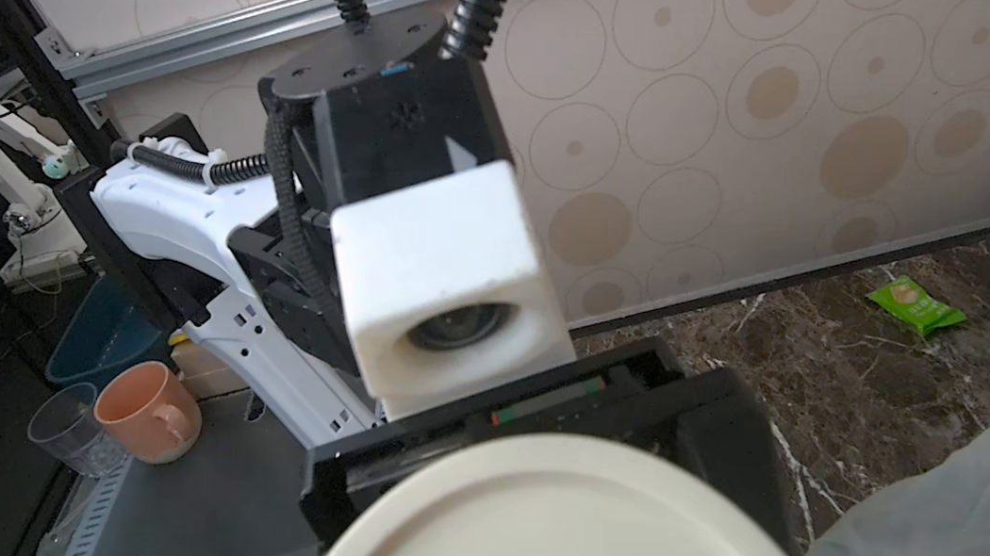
* **straight-line distance the pink mug @ (150,413) to the green packet @ (904,300) (cm):** 86.8
* **the pink mug width (cm):** 11.9
